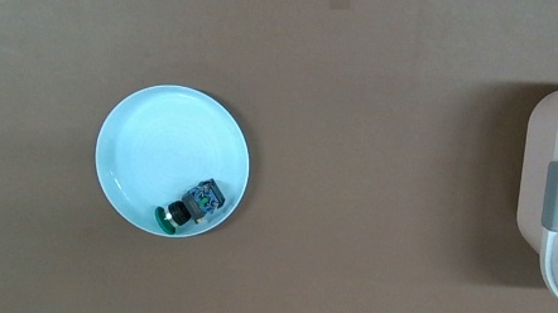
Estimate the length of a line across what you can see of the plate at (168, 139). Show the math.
Physical size: about 18.3 cm
Edges: (96, 160), (248, 160)
Apparent size = 248 - 96 = 152 px
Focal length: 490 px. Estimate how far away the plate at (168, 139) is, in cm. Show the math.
Depth = focal length * physical size / apparent size = 490 * 18.3 / 152 = 59.0 cm
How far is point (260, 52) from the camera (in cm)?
57.6
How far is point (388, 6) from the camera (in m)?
0.563
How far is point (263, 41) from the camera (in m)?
0.574
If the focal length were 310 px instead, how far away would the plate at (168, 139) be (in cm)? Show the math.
Depth = focal length * physical size / apparent size = 310 * 18.3 / 152 = 37.3 cm
